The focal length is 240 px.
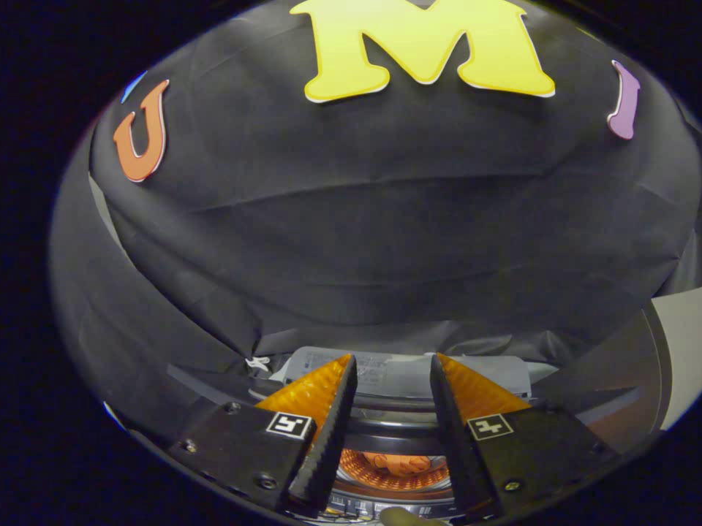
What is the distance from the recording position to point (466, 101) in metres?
0.187

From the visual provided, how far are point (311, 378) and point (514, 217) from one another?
0.378 metres

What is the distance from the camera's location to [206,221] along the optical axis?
404 mm

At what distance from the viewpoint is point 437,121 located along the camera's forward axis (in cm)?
22.0

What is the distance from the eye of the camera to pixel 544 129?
0.588 ft

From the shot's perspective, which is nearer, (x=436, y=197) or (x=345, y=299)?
(x=436, y=197)

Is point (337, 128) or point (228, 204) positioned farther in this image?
point (228, 204)

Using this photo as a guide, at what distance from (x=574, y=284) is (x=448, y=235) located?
0.415m

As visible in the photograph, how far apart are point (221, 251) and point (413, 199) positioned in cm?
41.9

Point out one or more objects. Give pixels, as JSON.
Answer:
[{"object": "pale panel", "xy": [401, 375]}, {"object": "washer", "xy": [393, 431]}, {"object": "bunched orange garment", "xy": [398, 463]}, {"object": "small white tie", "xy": [258, 362]}]

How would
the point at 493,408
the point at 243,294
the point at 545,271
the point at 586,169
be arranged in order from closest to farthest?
the point at 493,408 < the point at 586,169 < the point at 545,271 < the point at 243,294

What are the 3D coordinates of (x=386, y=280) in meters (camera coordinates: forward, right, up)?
(0.469, 0.071, -0.041)

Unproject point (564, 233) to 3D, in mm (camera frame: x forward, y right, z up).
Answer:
(303, 393, 69)

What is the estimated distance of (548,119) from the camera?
0.164 metres

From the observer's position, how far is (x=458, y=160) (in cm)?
25.7

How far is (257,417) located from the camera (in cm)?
6.9

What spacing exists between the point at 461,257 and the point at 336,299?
0.297 m

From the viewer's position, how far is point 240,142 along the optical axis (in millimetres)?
271
